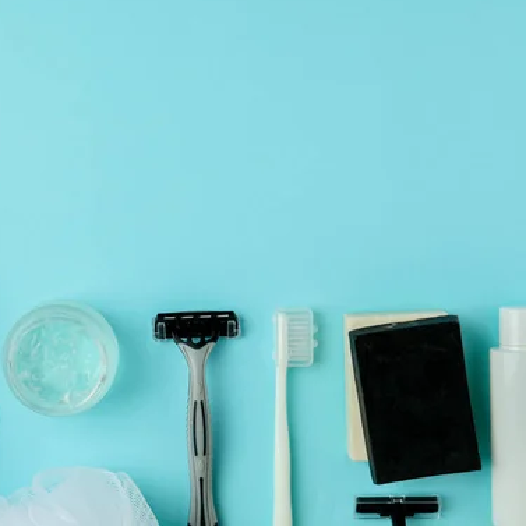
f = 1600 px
Prompt: Guess how far the cream colored soap bar seen at (350, 370) is from the lens.
Response: About 32.7 in

Prompt: Give the depth of the surface at (422, 322) relative to the camera.
Response: About 31.8 in

Prompt: At what distance from the camera does the surface at (66, 429) appear?
Response: About 33.3 in

Prompt: How far is the surface at (57, 158) from me, looking through this camera?
Response: About 33.1 in

